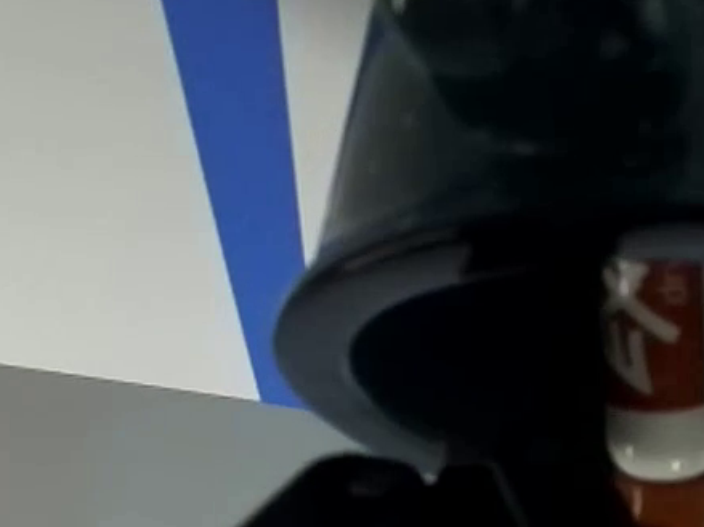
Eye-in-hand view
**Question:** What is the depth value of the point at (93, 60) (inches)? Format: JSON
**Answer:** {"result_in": 10.3}

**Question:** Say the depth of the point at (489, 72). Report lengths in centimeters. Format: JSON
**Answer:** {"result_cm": 10.7}

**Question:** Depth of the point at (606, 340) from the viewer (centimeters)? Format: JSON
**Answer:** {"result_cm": 16.2}

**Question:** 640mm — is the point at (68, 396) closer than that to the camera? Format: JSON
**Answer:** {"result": false}

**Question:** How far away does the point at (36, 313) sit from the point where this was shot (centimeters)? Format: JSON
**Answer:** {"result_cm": 40.1}

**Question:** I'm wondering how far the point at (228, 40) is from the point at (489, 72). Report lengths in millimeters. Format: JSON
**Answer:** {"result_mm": 146}

